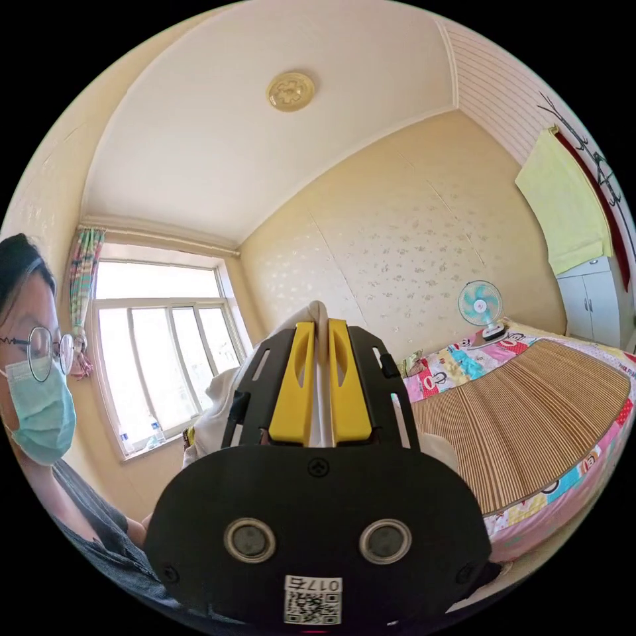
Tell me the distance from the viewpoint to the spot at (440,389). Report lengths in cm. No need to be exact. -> 104 cm.
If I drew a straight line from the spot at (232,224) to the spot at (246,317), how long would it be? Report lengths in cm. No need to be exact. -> 144 cm.
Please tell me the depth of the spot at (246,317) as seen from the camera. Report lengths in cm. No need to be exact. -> 260 cm.
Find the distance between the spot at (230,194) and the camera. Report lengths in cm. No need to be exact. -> 187 cm.
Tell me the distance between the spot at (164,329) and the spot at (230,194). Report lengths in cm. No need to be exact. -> 185 cm.
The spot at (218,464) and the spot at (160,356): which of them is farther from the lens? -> The spot at (160,356).
